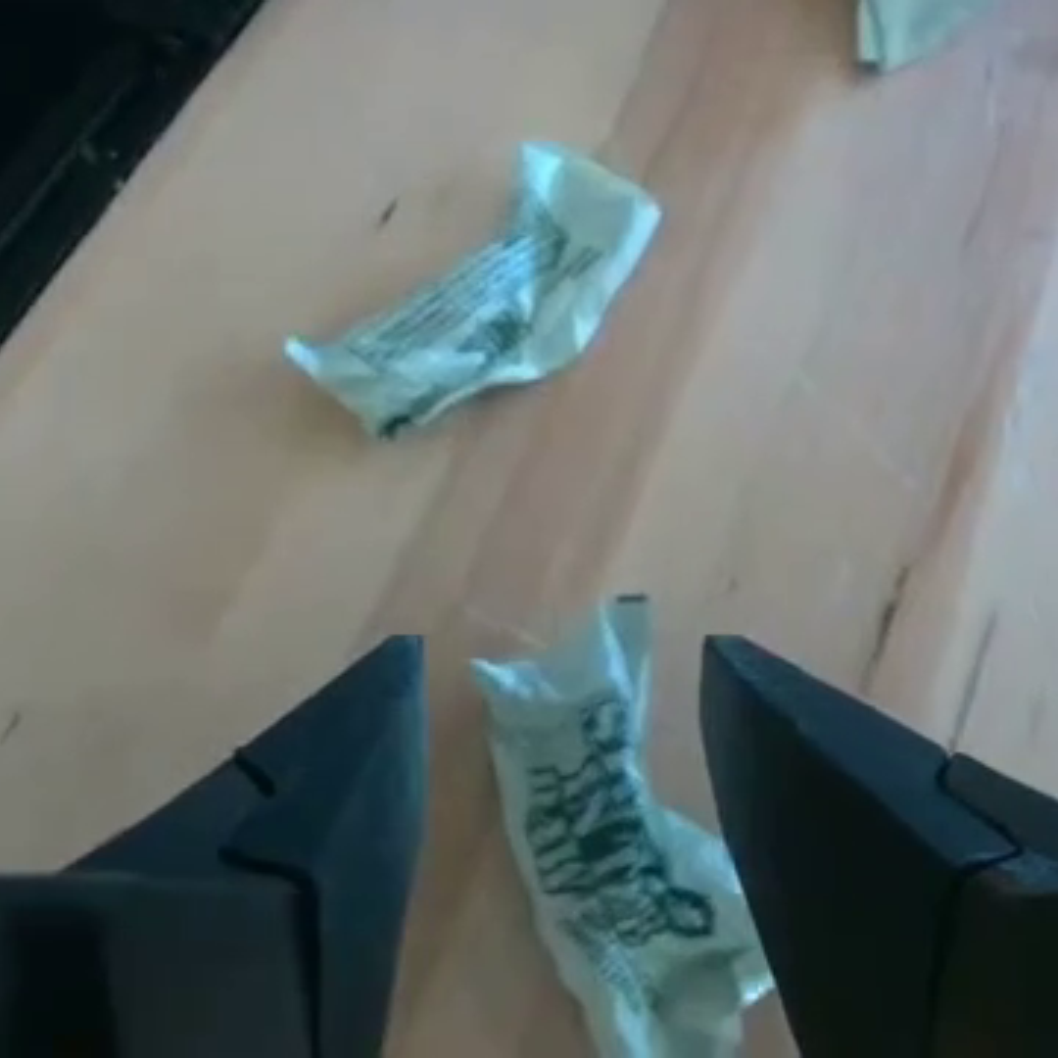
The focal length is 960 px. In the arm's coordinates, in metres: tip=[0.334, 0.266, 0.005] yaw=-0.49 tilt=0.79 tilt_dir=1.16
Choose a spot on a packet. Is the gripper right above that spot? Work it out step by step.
Packet: pixel (589, 771)
Going straight down, the gripper lands at: (587, 692)
Gap right in the image ~ 0.000 m
Gap up in the image ~ -0.009 m
Image right, in the arm's axes = (cos(yaw), sin(yaw)) = (cos(-0.49), sin(-0.49)) = (0.882, -0.471)
Image up, in the arm's axes = (-sin(yaw), cos(yaw)) = (0.471, 0.882)
Move = gap right * image right + gap up * image up = 0.000 * (0.882, -0.471) + (-0.009) * (0.471, 0.882) = (-0.004, -0.008) m
Goal = tip + move = (0.334, 0.266) + (-0.004, -0.008) = (0.330, 0.258) m
Distance to move = sqrt((-0.004)**2 + (-0.008)**2) = 0.009 m
Lined up (within 0.02 m)? 0.009 < 0.02, so yes
